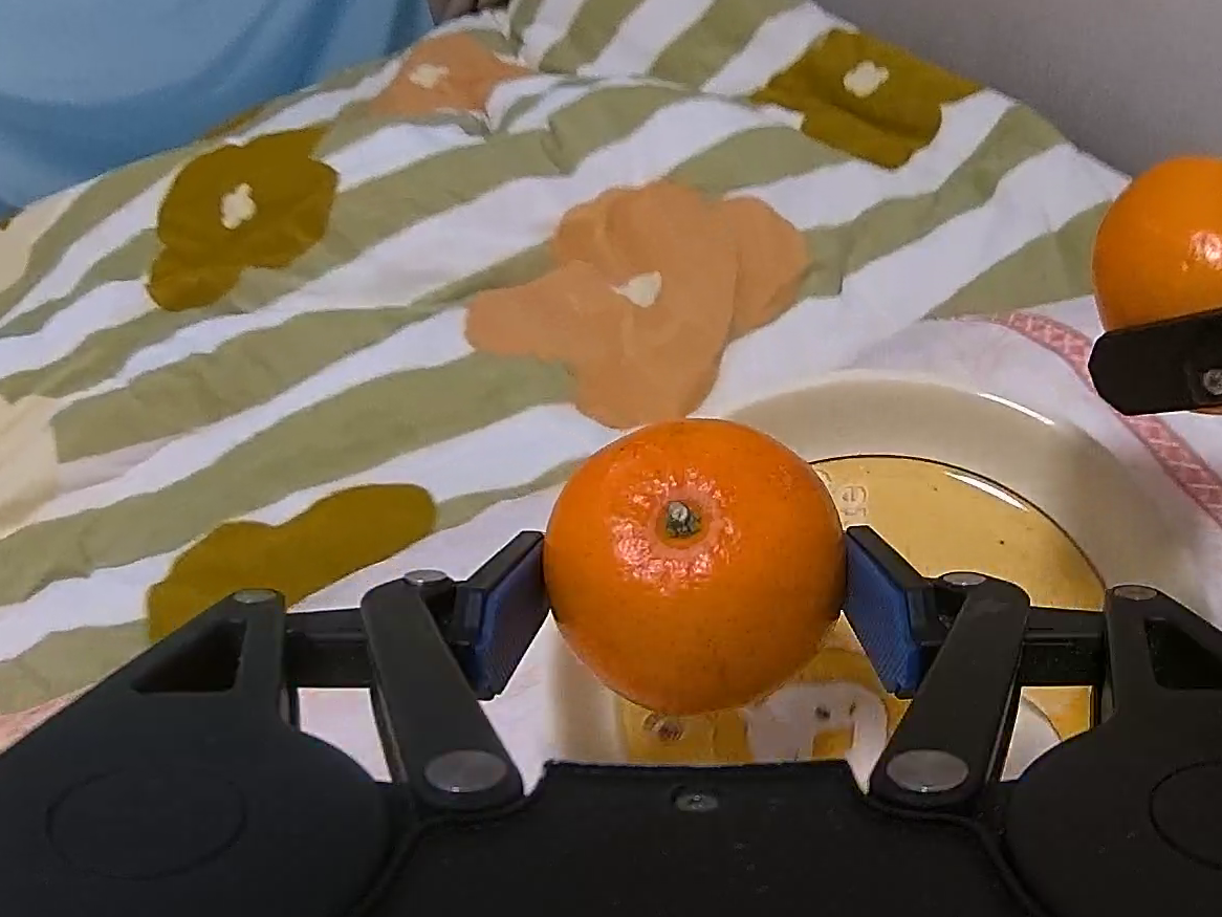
need width of the orange @ (696, 547)
=> 5.2 cm.
Estimate how far from the lens the orange @ (696, 547) is.
=> 12.5 cm.
